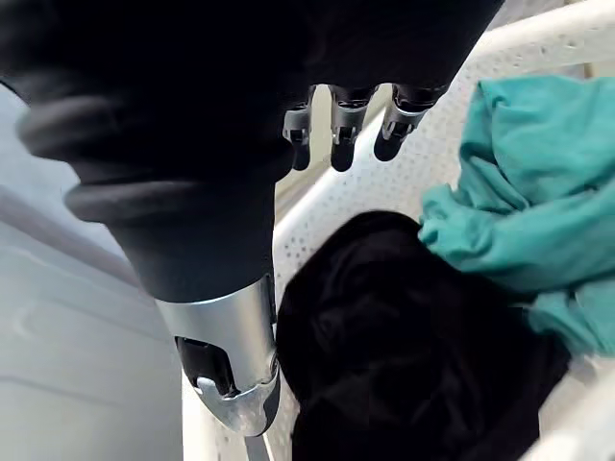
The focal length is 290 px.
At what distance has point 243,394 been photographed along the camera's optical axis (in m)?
0.078

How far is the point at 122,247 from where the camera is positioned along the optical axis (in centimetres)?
5.6

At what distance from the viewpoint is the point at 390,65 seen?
2.45 inches

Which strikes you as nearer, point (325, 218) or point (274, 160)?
point (274, 160)

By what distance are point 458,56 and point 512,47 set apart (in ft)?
0.638

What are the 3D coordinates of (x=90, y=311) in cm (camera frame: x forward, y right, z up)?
(30.9, -22.4, -7.6)

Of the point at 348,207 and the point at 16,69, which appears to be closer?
the point at 16,69

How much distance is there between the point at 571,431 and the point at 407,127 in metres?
0.156

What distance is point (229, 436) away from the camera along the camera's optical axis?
18.3 cm

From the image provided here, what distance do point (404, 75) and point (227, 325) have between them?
2.81 inches

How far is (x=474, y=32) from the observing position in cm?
6.5

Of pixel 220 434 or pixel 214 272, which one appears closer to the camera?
pixel 214 272

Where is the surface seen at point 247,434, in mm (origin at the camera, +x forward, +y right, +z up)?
(91, -17, -61)

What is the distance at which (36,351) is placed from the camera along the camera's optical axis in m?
0.244

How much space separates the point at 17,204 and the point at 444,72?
1.433ft

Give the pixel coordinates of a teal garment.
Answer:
(524, 192)

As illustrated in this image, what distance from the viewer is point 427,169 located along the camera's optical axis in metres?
0.272

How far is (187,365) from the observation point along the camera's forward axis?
0.073 m
